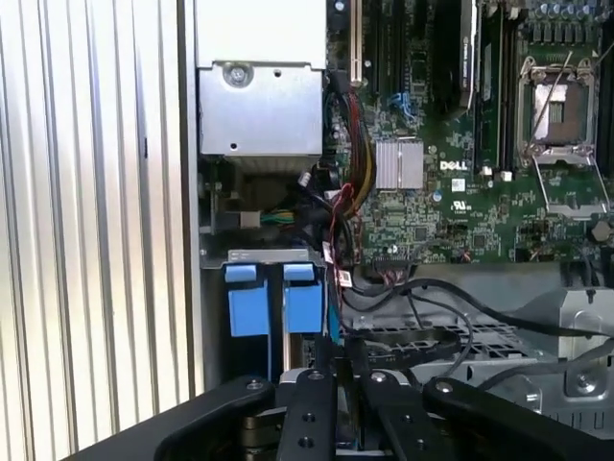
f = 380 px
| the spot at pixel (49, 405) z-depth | 35.1 centimeters. |
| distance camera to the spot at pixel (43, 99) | 33.2 centimeters. |
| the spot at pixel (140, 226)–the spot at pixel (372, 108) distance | 23.8 centimeters. |
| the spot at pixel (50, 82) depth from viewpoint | 33.2 centimeters. |
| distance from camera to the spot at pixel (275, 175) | 31.4 centimeters. |
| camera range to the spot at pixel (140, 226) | 34.9 centimeters. |
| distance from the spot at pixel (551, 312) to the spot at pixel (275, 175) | 24.7 centimeters. |
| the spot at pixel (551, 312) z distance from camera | 29.9 centimeters. |
